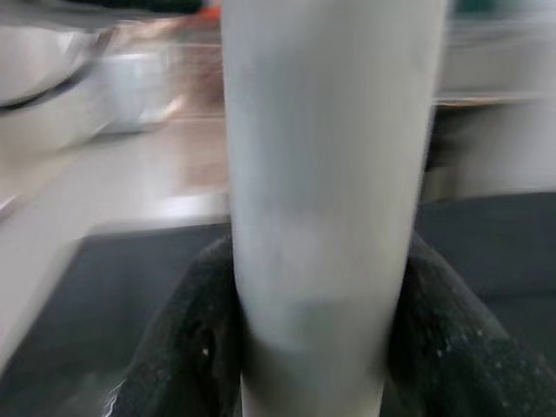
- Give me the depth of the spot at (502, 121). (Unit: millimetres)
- Approximately 848 millimetres
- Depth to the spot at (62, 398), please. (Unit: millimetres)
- Approximately 195 millimetres
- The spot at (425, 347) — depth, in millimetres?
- Approximately 61 millimetres
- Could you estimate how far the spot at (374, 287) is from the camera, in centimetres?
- Approximately 6.0 centimetres
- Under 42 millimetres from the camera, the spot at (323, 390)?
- No
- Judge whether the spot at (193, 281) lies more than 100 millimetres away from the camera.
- No
